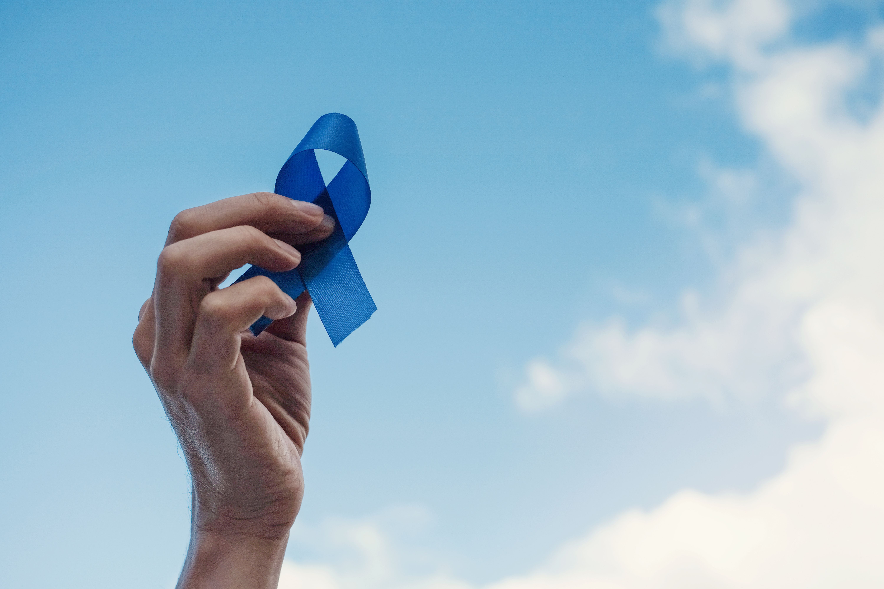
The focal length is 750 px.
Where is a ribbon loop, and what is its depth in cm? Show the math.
Position in the image: (333, 250)
Opposite edges: (330, 114), (331, 342)
Span in the image = sqrt((331 - 330)^2 + (342 - 114)^2) = 228 px
Physical span: about 8.0 cm
Distance from the camera = focal length * physical span / span in the image = 750 * 8.0 / 228 = 26.3 cm
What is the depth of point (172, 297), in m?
0.21
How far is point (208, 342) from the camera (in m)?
0.21
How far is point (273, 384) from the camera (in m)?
0.28
